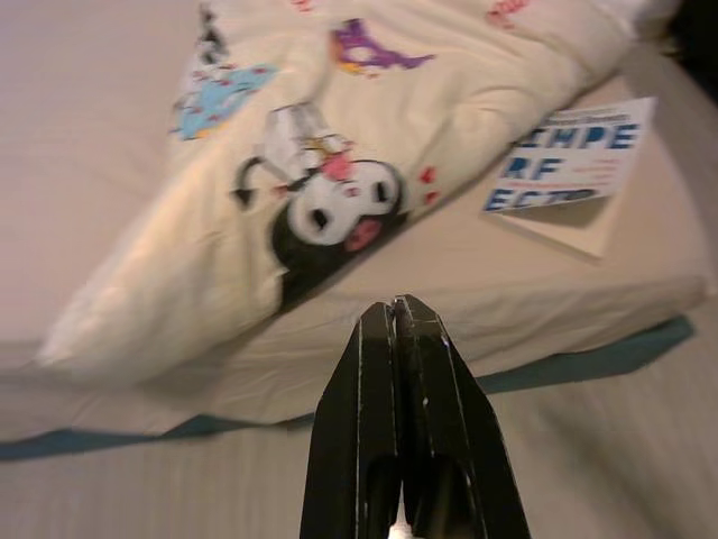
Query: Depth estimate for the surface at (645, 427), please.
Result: 0.831 metres
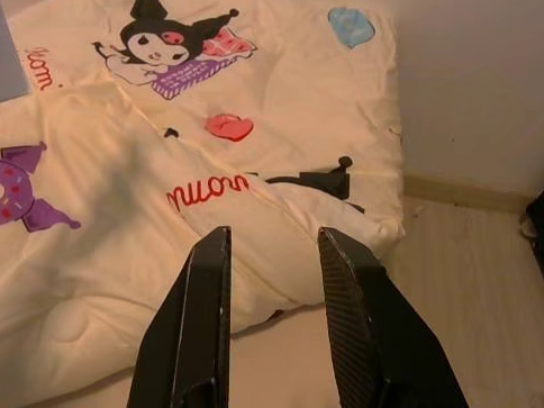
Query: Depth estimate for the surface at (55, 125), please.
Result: 0.468 metres
